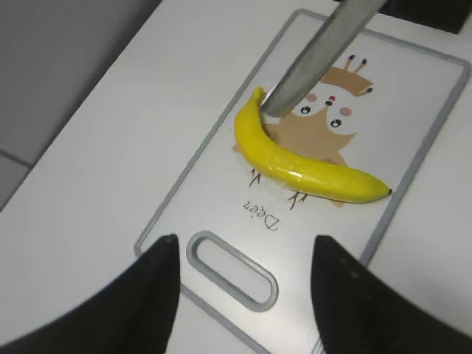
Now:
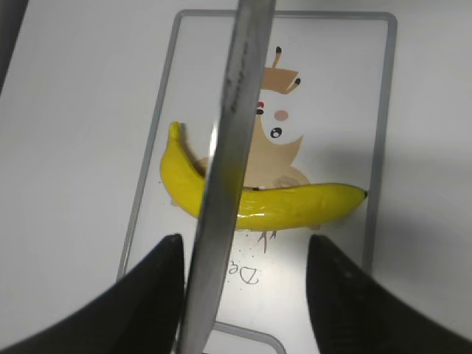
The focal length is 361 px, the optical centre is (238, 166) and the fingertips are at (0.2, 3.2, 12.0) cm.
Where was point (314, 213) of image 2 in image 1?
[341, 188]
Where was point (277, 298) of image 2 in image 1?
[287, 247]
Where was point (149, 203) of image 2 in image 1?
[216, 144]
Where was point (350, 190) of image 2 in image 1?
[378, 183]
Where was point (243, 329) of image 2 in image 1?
[251, 261]
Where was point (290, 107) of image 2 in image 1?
[356, 108]
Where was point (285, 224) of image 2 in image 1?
[315, 189]
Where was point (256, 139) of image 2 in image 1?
[317, 122]
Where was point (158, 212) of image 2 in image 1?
[220, 154]
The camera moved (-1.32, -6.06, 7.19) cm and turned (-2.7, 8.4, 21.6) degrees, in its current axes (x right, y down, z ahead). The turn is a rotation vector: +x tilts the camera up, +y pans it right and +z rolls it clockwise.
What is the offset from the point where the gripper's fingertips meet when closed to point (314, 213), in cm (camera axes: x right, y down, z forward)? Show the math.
In image 1: (341, 188)
Lens distortion: small
Without the rotation = (341, 188) rotated by (2.7, -8.4, -21.6) degrees = (285, 142)
Parallax in y = 142 - 213 = -71 px
Pixels from centre = 142 - 166 = -24 px
Depth = (focal length * move down - pixels from centre * move ahead) / parallax = (361 * (-6.06) - (-24) * 7.19) / (-71) = (-2187.66 - (-172.56)) / (-71) = -2015.1 / (-71) = 28.4 cm
Right of the camera = (x - centre x) * depth / focal length = (314 - 238) * 28.4 / 361 = 6.0 cm
Down from the camera = (y - centre y) * depth / focal length = (213 - 166) * 28.4 / 361 = 3.7 cm
From the fingertips = (right, down, depth) - fingertips = (6.0, 3.7, 28.4) - (0.2, 3.2, 12.0) = (5.8, 0.5, 16.4) cm
Between the fingers? no
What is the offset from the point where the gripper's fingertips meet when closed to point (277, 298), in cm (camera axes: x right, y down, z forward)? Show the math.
In image 1: (287, 247)
Lens distortion: small
Without the rotation = (287, 247) rotated by (2.7, -8.4, -21.6) degrees = (257, 215)
Parallax in y = 215 - 298 = -83 px
Pixels from centre = 215 - 166 = 49 px
Depth = (focal length * move down - pixels from centre * move ahead) / parallax = (361 * (-6.06) - 49 * 7.19) / (-83) = (-2187.66 - 352.31) / (-83) = -2539.97 / (-83) = 30.6 cm
Right of the camera = (x - centre x) * depth / focal length = (277 - 238) * 30.6 / 361 = 3.3 cm
Down from the camera = (y - centre y) * depth / focal length = (298 - 166) * 30.6 / 361 = 11.2 cm
From the fingertips = (right, down, depth) - fingertips = (3.3, 11.2, 30.6) - (0.2, 3.2, 12.0) = (3.1, 8.0, 18.6) cm
Between the fingers? no
